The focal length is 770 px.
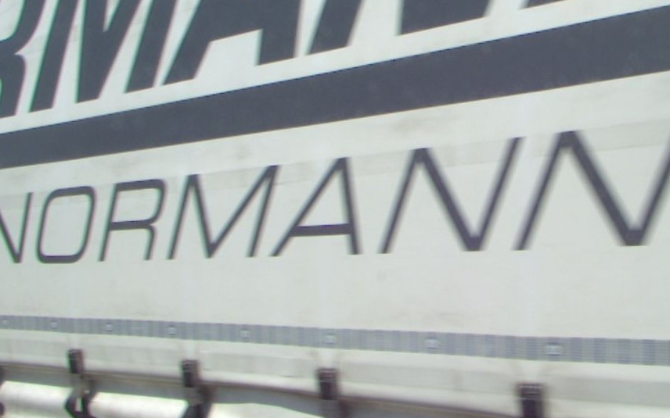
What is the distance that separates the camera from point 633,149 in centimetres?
140

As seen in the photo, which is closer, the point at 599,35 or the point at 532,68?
the point at 599,35

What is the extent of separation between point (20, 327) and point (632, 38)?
7.98ft

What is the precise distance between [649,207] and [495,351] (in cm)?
48

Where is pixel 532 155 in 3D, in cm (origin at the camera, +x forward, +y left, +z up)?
(165, -43, 11)

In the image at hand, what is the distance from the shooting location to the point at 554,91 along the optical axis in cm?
160

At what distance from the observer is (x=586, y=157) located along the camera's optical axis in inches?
60.4

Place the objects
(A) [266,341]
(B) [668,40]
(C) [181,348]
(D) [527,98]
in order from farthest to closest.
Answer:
(C) [181,348] > (A) [266,341] > (D) [527,98] > (B) [668,40]

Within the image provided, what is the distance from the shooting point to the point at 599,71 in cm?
149

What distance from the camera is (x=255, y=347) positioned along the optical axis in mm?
2150

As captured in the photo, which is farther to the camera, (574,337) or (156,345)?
(156,345)

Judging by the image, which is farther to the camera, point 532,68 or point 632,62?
point 532,68

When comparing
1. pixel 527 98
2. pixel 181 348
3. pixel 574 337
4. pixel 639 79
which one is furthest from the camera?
pixel 181 348

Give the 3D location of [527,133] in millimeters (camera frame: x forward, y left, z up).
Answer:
(1667, -426, 160)

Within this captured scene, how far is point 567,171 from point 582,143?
0.34 ft

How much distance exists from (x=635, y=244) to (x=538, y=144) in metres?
0.30

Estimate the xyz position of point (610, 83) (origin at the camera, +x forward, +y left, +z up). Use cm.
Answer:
(146, -54, 24)

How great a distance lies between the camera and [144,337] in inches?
96.3

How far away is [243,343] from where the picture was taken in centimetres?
219

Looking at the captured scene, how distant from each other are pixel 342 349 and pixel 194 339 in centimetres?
56

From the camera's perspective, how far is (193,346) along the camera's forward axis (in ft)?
7.59

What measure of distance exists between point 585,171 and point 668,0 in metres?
0.37

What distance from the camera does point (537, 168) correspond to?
5.42 ft
